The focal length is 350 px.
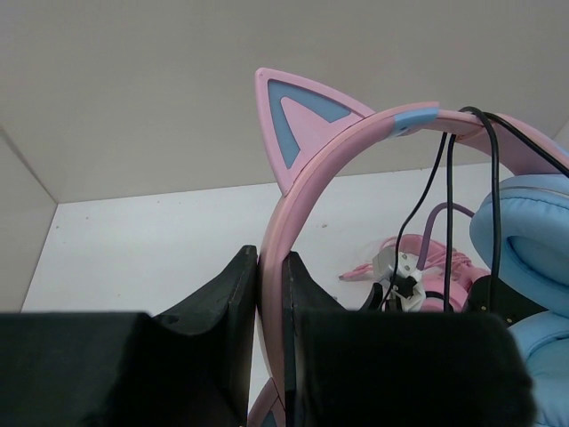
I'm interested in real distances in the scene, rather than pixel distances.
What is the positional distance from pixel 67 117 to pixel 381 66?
0.578 meters

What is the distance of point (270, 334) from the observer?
0.414 ft

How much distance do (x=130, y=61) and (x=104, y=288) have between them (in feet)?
1.311

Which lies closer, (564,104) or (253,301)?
(253,301)

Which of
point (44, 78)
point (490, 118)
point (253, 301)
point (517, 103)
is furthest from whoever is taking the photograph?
point (517, 103)

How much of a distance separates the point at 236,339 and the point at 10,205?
2.361 feet

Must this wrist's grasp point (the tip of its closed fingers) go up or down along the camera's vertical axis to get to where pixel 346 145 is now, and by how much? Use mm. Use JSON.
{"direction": "up", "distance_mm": 45}

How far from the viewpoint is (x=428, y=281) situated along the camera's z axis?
55.3 centimetres

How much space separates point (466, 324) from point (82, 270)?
751 millimetres

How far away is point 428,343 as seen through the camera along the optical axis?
1.27 inches

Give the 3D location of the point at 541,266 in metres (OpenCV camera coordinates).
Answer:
(0.132, 0.025, 0.177)

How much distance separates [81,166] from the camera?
0.705 m

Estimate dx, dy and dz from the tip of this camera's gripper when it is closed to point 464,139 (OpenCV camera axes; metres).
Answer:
(0.093, -0.054, 0.018)

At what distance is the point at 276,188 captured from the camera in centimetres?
81.8

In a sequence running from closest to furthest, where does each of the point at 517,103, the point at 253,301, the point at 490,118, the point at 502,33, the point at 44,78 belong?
the point at 253,301 → the point at 490,118 → the point at 44,78 → the point at 502,33 → the point at 517,103

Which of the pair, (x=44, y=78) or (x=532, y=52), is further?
(x=532, y=52)

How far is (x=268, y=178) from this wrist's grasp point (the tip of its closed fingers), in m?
0.674

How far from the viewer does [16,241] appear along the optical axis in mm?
622

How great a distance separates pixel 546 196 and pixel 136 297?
24.77 inches

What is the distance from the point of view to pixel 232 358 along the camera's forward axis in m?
0.080

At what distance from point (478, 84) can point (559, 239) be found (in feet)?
2.215

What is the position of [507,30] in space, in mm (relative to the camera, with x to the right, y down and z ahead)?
(402, -336, 624)

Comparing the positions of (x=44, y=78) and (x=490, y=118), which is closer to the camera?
(x=490, y=118)

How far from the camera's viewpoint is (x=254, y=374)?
21.57 inches

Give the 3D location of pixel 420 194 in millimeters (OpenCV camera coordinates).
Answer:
(317, -52, 816)

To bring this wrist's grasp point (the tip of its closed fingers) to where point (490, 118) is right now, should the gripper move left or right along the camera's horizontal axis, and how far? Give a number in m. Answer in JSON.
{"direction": "right", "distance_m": 0.100}

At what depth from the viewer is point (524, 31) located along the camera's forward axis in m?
0.631
